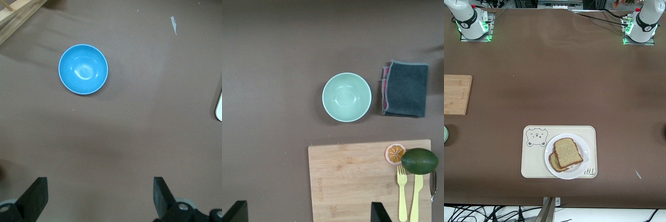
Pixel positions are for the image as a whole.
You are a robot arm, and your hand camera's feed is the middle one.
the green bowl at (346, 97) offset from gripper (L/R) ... 0.071 m right
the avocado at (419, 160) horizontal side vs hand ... Right
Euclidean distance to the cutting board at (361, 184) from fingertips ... 0.430 m
